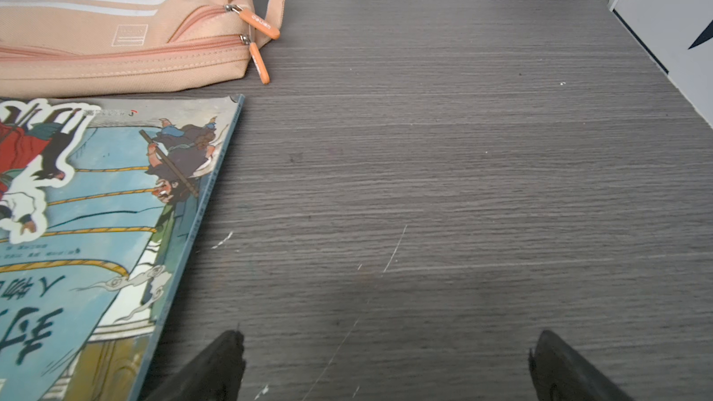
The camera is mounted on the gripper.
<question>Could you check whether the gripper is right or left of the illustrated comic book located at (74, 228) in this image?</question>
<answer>Right</answer>
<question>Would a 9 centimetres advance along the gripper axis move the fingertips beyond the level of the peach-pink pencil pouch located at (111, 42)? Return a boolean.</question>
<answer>False</answer>
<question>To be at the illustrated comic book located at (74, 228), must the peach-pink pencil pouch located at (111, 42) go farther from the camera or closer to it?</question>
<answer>Closer</answer>
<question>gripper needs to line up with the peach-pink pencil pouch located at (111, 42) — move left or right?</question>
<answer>Left</answer>
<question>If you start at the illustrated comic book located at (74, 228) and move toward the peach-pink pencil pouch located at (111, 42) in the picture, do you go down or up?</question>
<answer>Up</answer>
